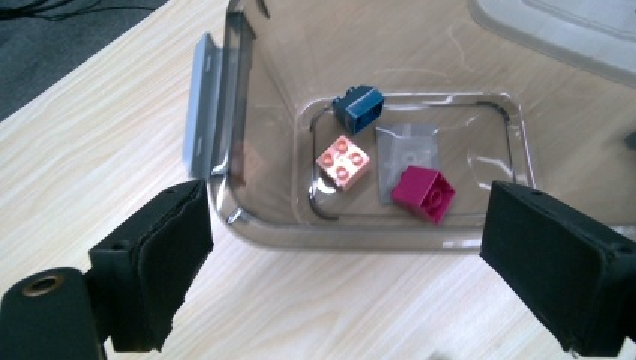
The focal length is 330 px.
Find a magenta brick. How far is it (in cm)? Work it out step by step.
Position in the image: (425, 195)
Opposite edges: (400, 179), (448, 206)
Apparent size = √((448 − 400)² + (206 − 179)²) = 55 px
Actual size ≈ 4.2 cm
Distance from the camera = focal length × actual size / apparent size = 330 × 4.2 / 55 = 25.2 cm
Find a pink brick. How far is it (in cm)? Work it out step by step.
Position in the image: (344, 161)
Opposite edges: (329, 147), (358, 177)
Apparent size = √((358 − 329)² + (177 − 147)²) = 42 px
Actual size ≈ 3.4 cm
Distance from the camera = focal length × actual size / apparent size = 330 × 3.4 / 42 = 26.7 cm
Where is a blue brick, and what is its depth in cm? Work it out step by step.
Position in the image: (357, 107)
Opposite edges: (339, 122), (378, 91)
Apparent size = √((378 − 339)² + (122 − 91)²) = 50 px
Actual size ≈ 4.1 cm
Distance from the camera = focal length × actual size / apparent size = 330 × 4.1 / 50 = 27.1 cm
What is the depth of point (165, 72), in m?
0.33
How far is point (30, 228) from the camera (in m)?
0.30
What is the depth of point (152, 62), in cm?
34.0
